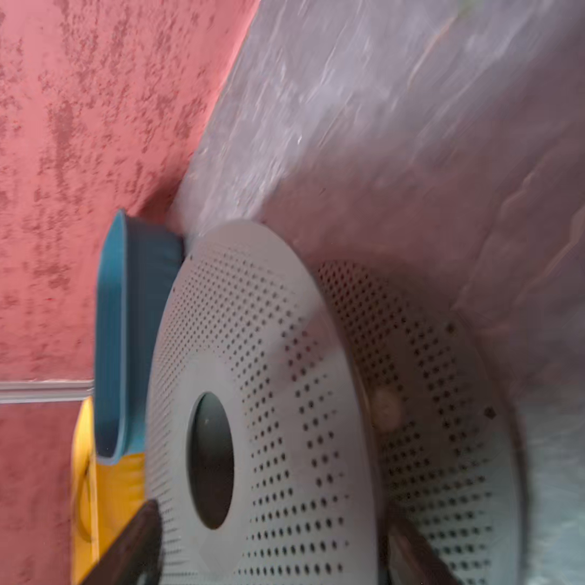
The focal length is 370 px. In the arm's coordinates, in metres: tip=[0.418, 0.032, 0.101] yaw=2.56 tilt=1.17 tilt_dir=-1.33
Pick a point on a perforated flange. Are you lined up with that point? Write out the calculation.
Perforated flange: pixel (273, 579)
Going straight down, the gripper lands at: (306, 513)
Offset right in the picture ≈ -0.014 m
Offset up in the picture ≈ -0.020 m
Picture right, in the arm's axes = (cos(yaw), sin(yaw)) = (cos(2.56), sin(2.56)) = (-0.836, 0.549)
Picture up, in the arm's axes = (-sin(yaw), cos(yaw)) = (-0.549, -0.836)
Move = offset right * picture right + offset up * picture up = -0.014 * (-0.836, 0.549) + (-0.020) * (-0.549, -0.836) = (0.023, 0.009) m
New position = tip + move = (0.418, 0.032) + (0.023, 0.009) = (0.441, 0.041) m
Distance to move = sqrt(0.023^2 + 0.009^2) = 0.025 m
Lined up (within 0.02 m)? 0.025 >= 0.02, so no
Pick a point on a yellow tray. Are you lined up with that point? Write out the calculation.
Yellow tray: pixel (107, 487)
Going straight down, the gripper lands at: (306, 513)
Offset right in the picture ≈ -0.377 m
Offset up in the picture ≈ -0.061 m, after correcting for the viewing angle (in raw pixels, the point is above the landing spot)
Picture right, in the arm's axes = (cos(yaw), sin(yaw)) = (cos(2.56), sin(2.56)) = (-0.836, 0.549)
Picture up, in the arm's axes = (-sin(yaw), cos(yaw)) = (-0.549, -0.836)
Move = offset right * picture right + offset up * picture up = -0.377 * (-0.836, 0.549) + (-0.061) * (-0.549, -0.836) = (0.349, -0.156) m
New position = tip + move = (0.418, 0.032) + (0.349, -0.156) = (0.767, -0.124) m
Distance to move = sqrt(0.349^2 + (-0.156)^2) = 0.382 m
Lined up (within 0.02 m)? 0.382 >= 0.02, so no
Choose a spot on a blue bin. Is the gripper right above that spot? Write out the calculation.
Blue bin: pixel (143, 253)
Going straight down, the gripper lands at: (306, 513)
Offset right in the picture ≈ -0.263 m
Offset up in the picture ≈ 0.162 m
Picture right, in the arm's axes = (cos(yaw), sin(yaw)) = (cos(2.56), sin(2.56)) = (-0.836, 0.549)
Picture up, in the arm's axes = (-sin(yaw), cos(yaw)) = (-0.549, -0.836)
Move = offset right * picture right + offset up * picture up = -0.263 * (-0.836, 0.549) + 0.162 * (-0.549, -0.836) = (0.131, -0.280) m
New position = tip + move = (0.418, 0.032) + (0.131, -0.280) = (0.549, -0.248) m
Distance to move = sqrt(0.131^2 + (-0.280)^2) = 0.309 m
Lined up (within 0.02 m)? 0.309 >= 0.02, so no
